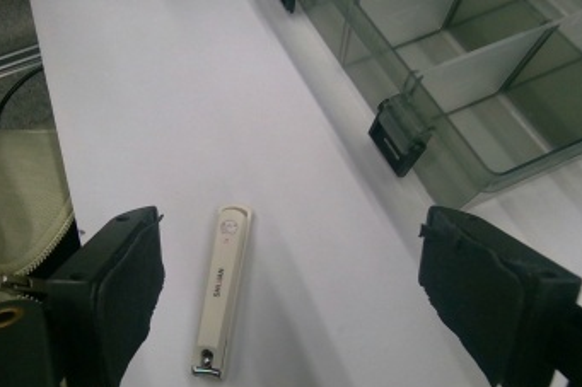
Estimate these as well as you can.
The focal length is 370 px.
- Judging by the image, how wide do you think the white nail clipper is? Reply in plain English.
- Close to 0.4 inches.
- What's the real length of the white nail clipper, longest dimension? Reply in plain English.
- I'd say 2.6 inches.
